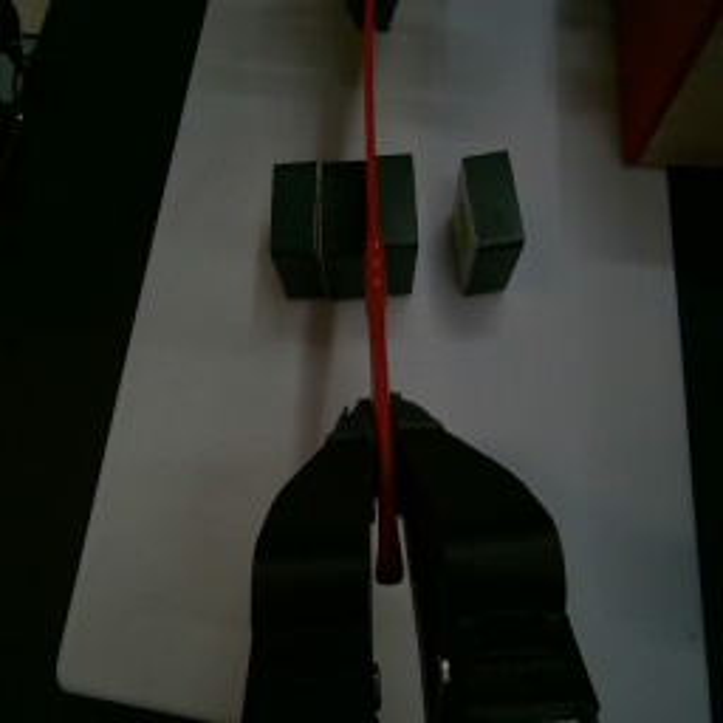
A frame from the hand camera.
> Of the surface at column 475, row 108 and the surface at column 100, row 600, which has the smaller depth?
The surface at column 100, row 600
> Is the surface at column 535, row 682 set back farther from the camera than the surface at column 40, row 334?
No
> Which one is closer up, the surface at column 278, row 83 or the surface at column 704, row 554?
The surface at column 704, row 554
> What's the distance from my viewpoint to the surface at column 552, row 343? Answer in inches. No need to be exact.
Approx. 8 inches
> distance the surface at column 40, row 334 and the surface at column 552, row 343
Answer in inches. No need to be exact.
Approx. 10 inches
